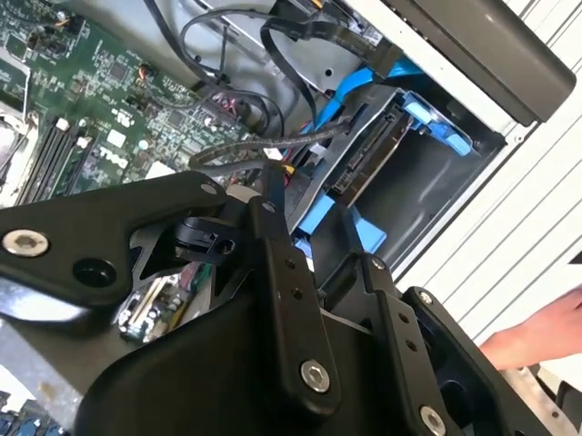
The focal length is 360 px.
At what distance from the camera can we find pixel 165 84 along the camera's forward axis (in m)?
0.311

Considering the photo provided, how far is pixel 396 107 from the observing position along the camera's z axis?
20.6 cm

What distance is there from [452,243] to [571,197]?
13.5cm

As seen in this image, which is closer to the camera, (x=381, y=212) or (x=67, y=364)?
(x=67, y=364)

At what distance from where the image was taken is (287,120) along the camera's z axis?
339 millimetres

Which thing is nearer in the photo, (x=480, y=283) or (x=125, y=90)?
(x=125, y=90)

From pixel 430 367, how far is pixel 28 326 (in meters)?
0.082

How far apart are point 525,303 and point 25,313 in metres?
0.524

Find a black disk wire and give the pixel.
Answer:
(264, 143)

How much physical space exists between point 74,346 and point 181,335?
0.018 metres

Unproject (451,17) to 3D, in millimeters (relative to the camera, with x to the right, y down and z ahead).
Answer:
(77, -95, 170)

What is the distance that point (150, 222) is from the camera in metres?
0.087

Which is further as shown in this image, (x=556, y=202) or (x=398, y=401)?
(x=556, y=202)

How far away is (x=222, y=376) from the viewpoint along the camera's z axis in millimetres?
66

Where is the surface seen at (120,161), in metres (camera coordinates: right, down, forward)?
(-0.157, -0.051, 0.332)

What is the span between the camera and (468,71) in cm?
18.0

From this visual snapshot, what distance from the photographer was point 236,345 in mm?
73

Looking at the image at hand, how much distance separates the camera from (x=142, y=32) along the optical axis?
1.001 ft
